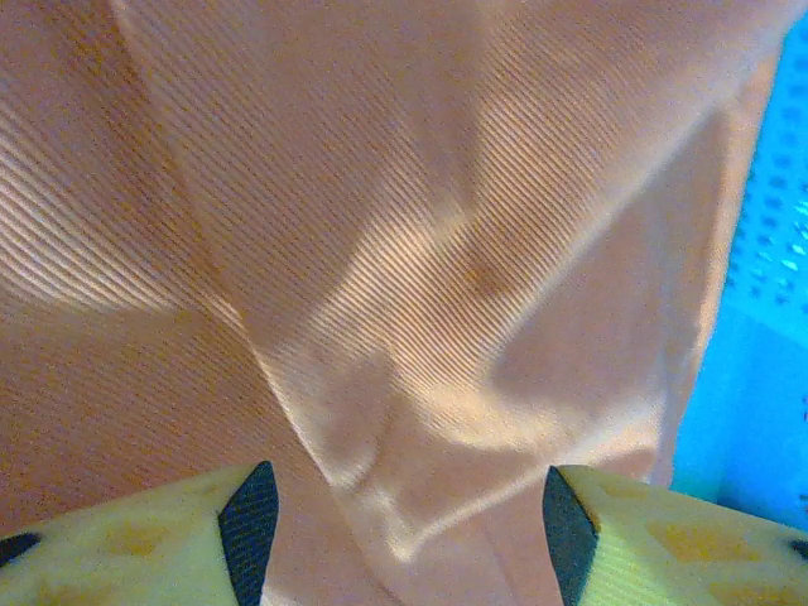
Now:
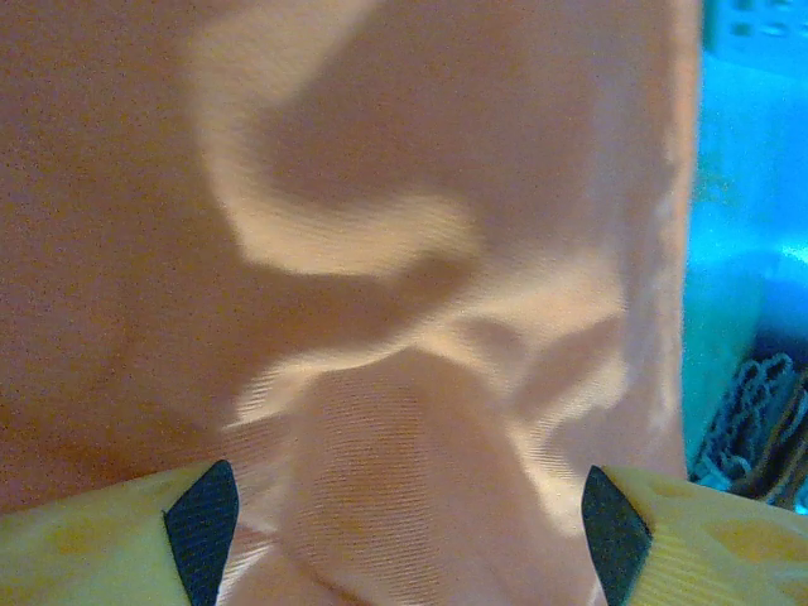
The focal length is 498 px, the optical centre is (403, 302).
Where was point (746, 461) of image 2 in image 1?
out of view
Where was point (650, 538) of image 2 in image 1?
on the gripper
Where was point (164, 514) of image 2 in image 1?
on the gripper
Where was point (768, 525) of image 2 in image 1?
on the gripper
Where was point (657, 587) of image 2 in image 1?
on the gripper
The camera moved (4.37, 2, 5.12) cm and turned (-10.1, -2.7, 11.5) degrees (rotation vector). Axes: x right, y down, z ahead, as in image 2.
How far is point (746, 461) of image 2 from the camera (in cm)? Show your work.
Match in image 1: out of view, so can't triangulate
Depth ≈ 51.8 cm
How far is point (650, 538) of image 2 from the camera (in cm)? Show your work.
Match in image 1: it moves with the camera, so can't triangulate
Depth ≈ 6.9 cm
